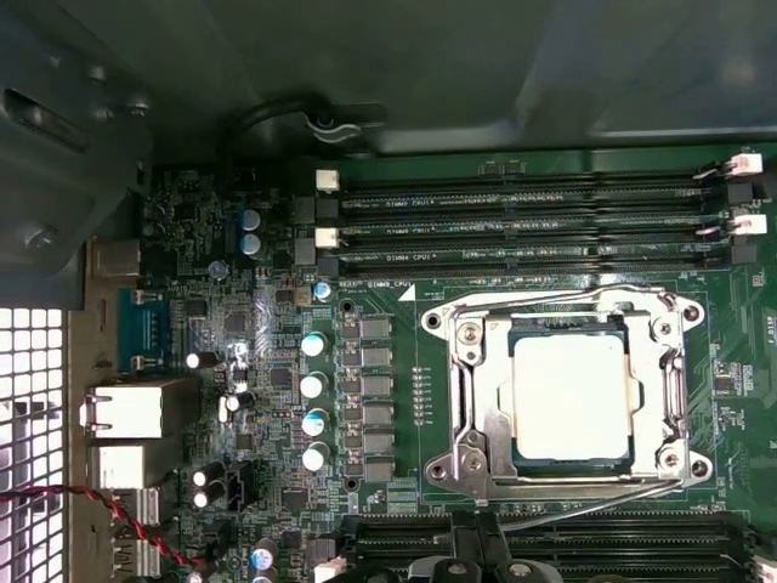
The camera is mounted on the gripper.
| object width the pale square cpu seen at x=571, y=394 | 4.0 cm |
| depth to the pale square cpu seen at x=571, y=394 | 16.8 cm |
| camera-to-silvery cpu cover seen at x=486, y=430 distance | 17.1 cm |
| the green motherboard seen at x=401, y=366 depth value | 17.9 cm |
